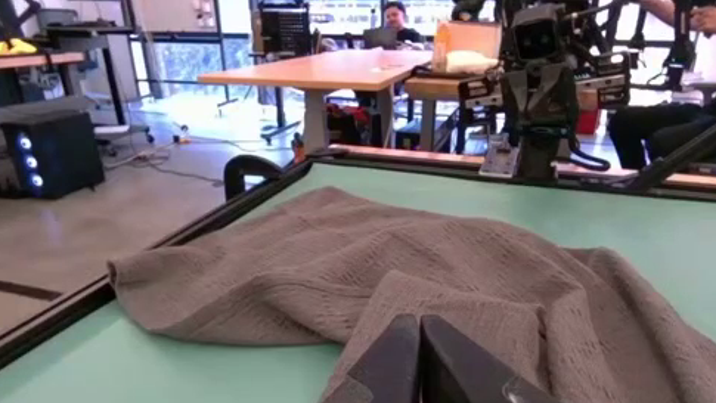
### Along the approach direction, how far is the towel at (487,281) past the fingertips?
About 276 mm.

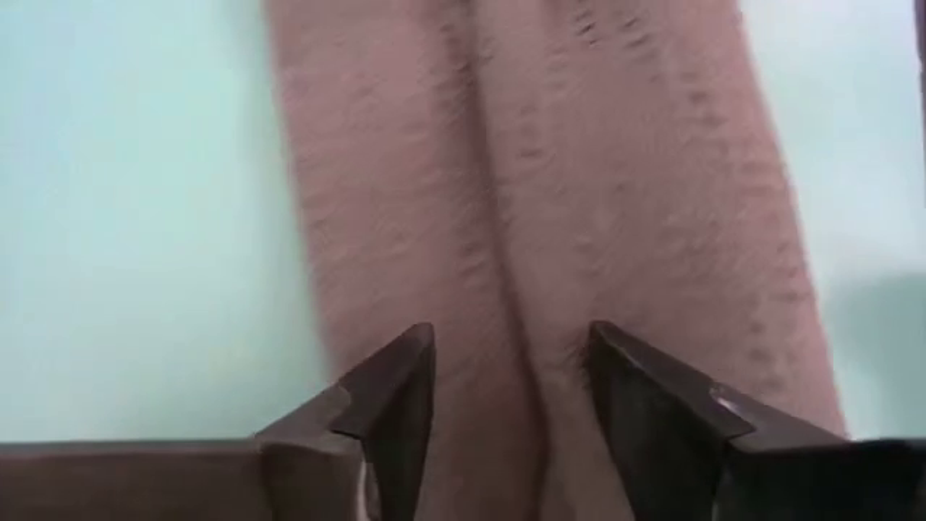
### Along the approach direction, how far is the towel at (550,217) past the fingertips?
About 18 mm.

